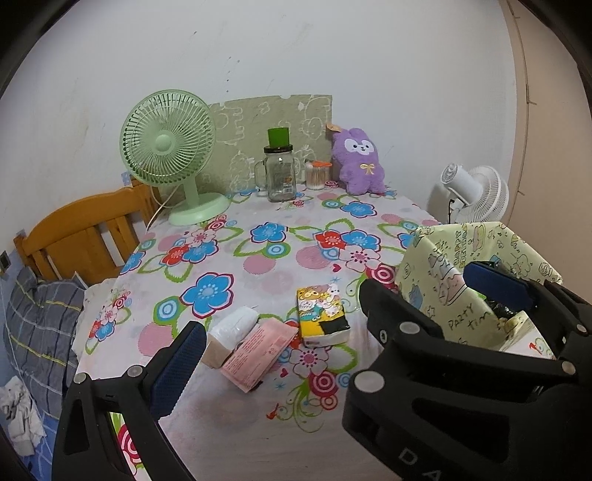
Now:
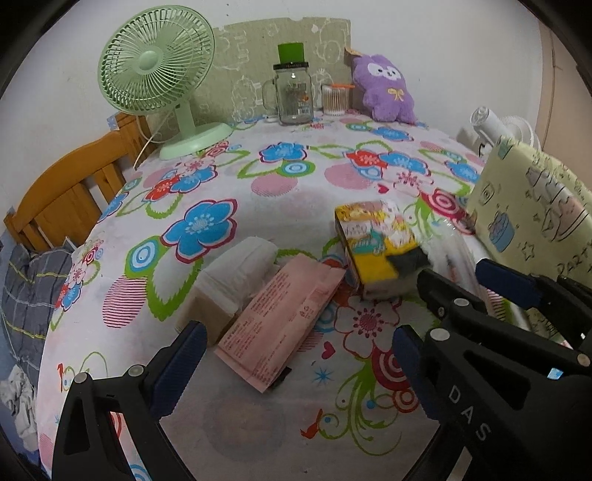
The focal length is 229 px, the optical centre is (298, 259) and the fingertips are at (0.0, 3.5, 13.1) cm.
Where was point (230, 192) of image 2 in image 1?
[228, 268]
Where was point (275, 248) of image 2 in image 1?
[256, 314]
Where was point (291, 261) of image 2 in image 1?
[266, 322]
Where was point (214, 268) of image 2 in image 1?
[221, 325]
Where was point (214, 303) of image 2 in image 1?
[221, 344]
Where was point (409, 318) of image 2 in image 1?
[335, 357]
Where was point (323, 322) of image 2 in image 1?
[282, 357]
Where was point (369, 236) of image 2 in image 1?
[312, 310]
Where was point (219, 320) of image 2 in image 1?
[223, 354]
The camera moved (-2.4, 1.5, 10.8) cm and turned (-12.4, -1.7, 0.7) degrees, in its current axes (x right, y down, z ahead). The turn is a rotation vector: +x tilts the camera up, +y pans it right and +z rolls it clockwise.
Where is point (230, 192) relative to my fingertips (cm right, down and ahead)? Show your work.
In image 1: (228, 268)
Lens distortion: too large to triangulate
Estimated depth ≈ 24.6 cm
Right of the camera ≈ -7.8 cm
Down from the camera ≈ -7.6 cm
From the fingertips = (right, down, depth) - fingertips = (-7.8, -7.6, 24.6) - (0.0, 3.5, 13.1) = (-7.8, -11.1, 11.5) cm
Between the fingers? no
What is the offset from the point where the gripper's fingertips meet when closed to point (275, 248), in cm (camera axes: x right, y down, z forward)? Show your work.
In image 1: (256, 314)
Lens distortion: too large to triangulate
Estimated depth ≈ 16.1 cm
Right of the camera = (x - centre x) * depth / focal length = (275 - 298) * 16.1 / 229 = -1.6 cm
Down from the camera = (y - centre y) * depth / focal length = (248 - 259) * 16.1 / 229 = -0.8 cm
From the fingertips = (right, down, depth) - fingertips = (-1.6, -0.8, 16.1) - (0.0, 3.5, 13.1) = (-1.6, -4.3, 3.0) cm
Between the fingers? no
